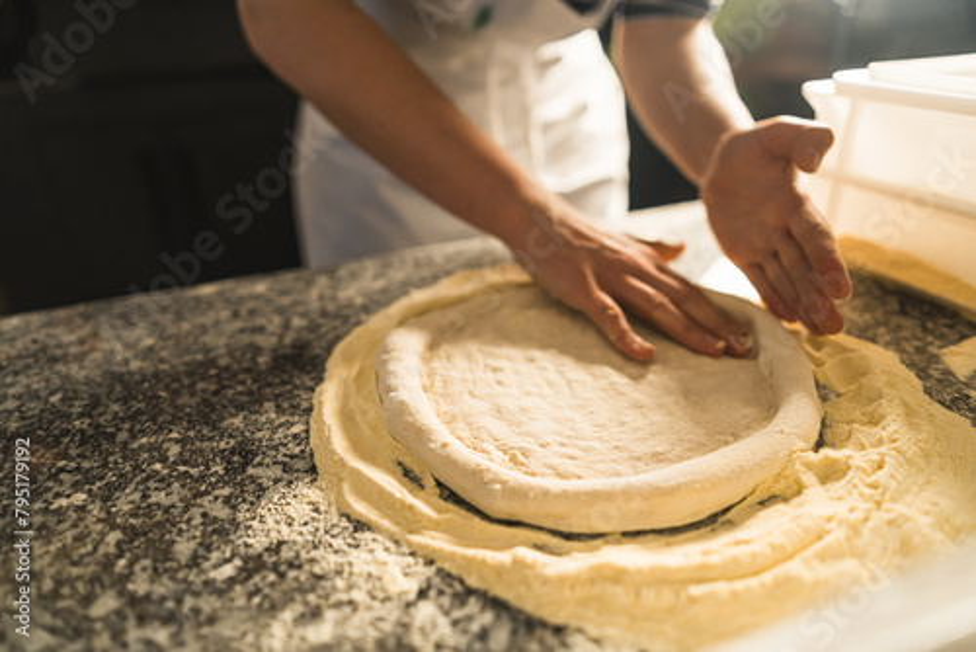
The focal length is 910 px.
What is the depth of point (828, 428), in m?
0.61
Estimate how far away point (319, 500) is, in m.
0.58
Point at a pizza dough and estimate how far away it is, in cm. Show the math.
Position in the image: (588, 414)
Opposite edges: (381, 391), (814, 434)
Span in pixels = sqrt((814 - 381)^2 + (434 - 391)^2) = 435 px
True span ≈ 30.0 cm
Distance from the camera = focal length * true span / span in pixels = 910 * 30.0 / 435 = 62.8 cm
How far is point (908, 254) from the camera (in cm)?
75.5
